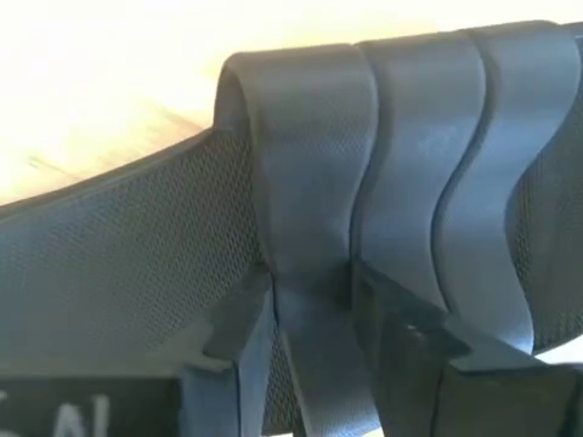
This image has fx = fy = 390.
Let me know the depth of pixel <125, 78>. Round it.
12 centimetres
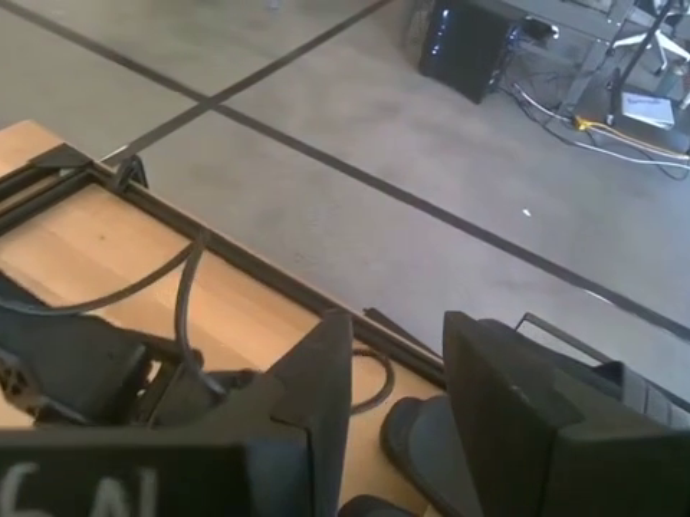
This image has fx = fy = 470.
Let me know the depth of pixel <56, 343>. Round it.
31 centimetres
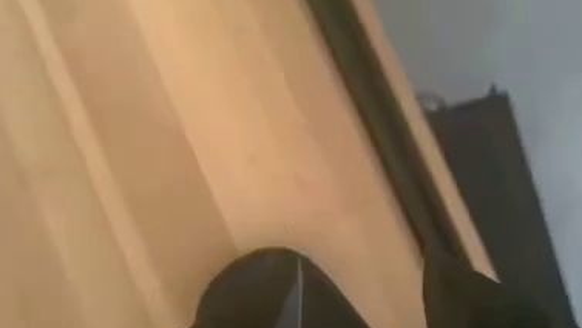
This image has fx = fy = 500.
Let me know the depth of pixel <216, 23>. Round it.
31 centimetres
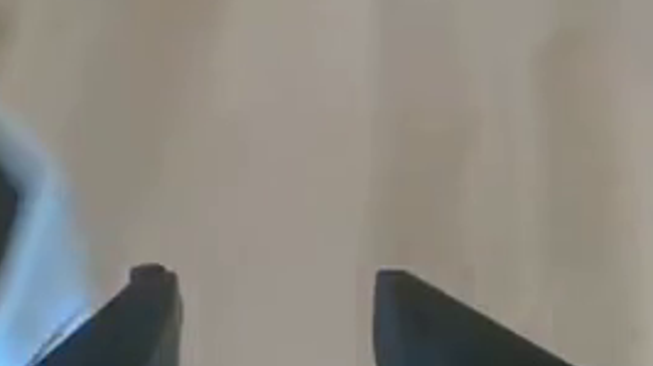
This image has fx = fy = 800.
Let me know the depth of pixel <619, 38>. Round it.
52 centimetres
